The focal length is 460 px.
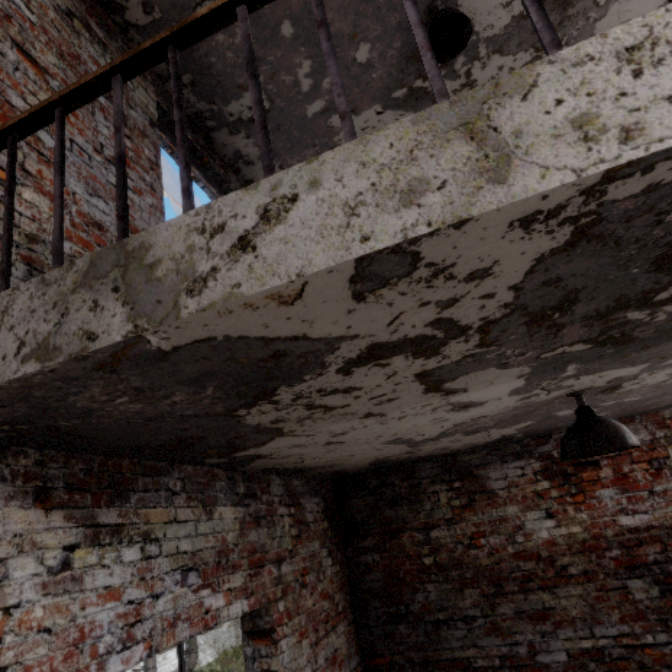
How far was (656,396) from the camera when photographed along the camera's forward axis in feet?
12.4

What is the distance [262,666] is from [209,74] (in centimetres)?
504

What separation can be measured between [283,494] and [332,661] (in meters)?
1.63

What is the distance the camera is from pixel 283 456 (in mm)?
3335

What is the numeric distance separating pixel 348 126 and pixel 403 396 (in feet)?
4.41

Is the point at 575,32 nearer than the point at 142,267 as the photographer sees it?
No

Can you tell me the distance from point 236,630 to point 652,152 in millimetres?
41462

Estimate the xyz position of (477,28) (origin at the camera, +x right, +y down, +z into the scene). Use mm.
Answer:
(1278, -2802, 4549)

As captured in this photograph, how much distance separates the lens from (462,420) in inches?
128

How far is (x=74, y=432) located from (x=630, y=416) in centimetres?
504

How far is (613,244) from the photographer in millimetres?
1206

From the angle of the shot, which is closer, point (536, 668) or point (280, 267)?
point (280, 267)

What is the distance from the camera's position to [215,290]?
3.68 feet

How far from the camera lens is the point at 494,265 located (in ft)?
3.90

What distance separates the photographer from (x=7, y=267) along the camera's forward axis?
1568mm

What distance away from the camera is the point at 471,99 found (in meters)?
1.06

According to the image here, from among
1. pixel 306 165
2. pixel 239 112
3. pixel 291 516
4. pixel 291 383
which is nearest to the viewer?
pixel 306 165

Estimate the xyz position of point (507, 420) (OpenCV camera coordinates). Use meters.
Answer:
(1.32, 0.67, 3.62)

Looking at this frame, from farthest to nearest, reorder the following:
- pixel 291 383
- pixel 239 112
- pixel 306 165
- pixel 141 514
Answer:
pixel 239 112, pixel 141 514, pixel 291 383, pixel 306 165

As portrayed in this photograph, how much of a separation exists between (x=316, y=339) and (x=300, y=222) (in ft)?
1.35

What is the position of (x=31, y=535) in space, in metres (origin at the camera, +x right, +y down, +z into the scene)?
(-1.26, 0.83, 1.80)

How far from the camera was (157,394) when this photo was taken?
1.59m
